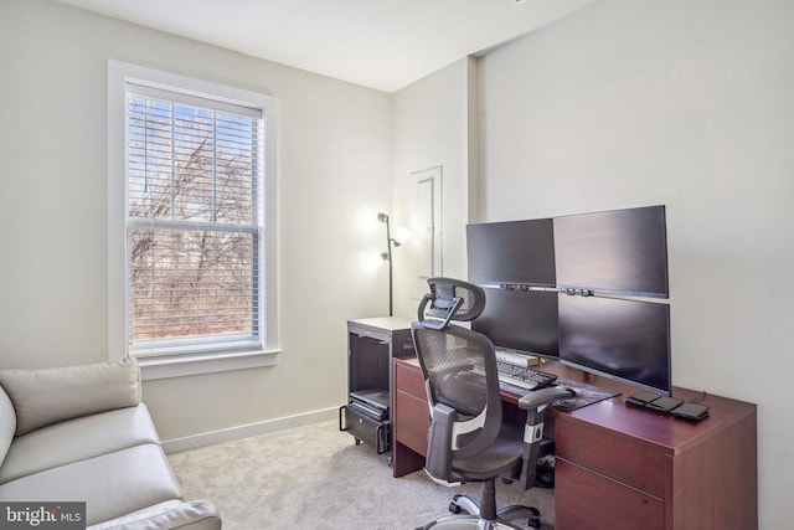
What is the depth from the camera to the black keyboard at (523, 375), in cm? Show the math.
Edges: (497, 365), (556, 380)
Real span parallel to the image plane ~ 28.9 cm
Apparent span = sqrt((556 - 497)**2 + (380 - 365)**2) = 61 px
Focal length ~ 430 px
Depth = focal length * real span / apparent span = 430 * 28.9 / 61 = 203.7 cm
